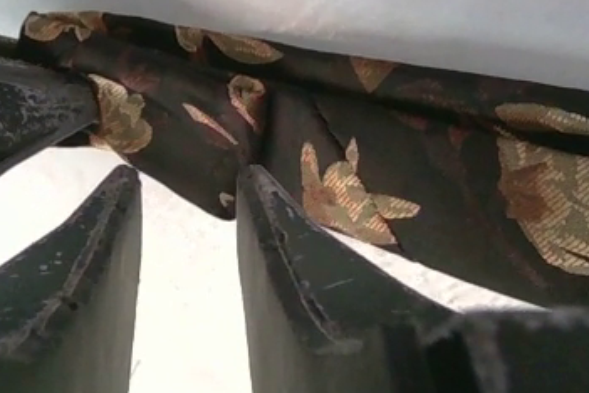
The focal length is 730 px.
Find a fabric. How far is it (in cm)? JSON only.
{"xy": [584, 199], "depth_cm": 13.8}
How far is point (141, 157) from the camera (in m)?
0.195
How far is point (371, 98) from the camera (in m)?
0.164
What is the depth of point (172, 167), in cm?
19.0
